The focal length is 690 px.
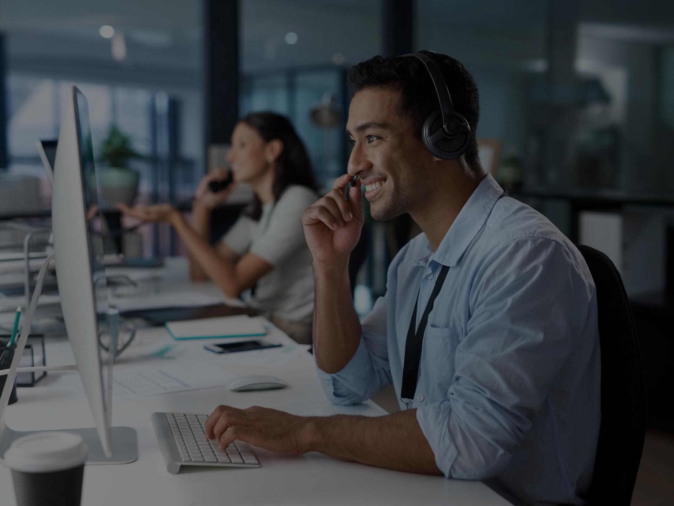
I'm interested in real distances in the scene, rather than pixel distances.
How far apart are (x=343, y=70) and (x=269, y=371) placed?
236 inches

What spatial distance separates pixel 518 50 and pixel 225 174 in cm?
262

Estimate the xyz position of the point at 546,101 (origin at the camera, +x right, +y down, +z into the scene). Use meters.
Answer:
(1.41, -1.02, 4.65)

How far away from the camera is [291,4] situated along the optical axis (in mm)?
5793

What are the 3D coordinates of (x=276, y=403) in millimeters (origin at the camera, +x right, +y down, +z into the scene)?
(-116, 289, 1335)

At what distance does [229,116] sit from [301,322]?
1.53 metres

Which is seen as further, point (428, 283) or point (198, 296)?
point (198, 296)

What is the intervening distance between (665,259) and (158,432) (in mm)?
3028

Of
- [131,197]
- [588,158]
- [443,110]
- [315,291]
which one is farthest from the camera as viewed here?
[588,158]

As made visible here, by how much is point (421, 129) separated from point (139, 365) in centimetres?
86

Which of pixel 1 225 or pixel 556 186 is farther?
pixel 556 186

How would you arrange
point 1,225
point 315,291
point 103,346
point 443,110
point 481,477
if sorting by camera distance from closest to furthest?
1. point 103,346
2. point 481,477
3. point 443,110
4. point 315,291
5. point 1,225

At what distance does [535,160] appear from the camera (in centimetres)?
469

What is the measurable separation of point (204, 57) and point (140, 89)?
6561mm

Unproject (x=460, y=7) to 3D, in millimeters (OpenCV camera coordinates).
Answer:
(867, -1726, 4863)

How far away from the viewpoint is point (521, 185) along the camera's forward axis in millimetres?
4277

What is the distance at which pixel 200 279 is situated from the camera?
282 centimetres

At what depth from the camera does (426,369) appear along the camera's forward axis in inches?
48.5

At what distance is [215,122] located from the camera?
3.63 m

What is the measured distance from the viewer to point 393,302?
1.43 meters

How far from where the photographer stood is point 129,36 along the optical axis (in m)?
7.39

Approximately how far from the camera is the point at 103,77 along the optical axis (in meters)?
9.34

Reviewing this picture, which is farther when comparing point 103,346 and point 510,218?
point 510,218
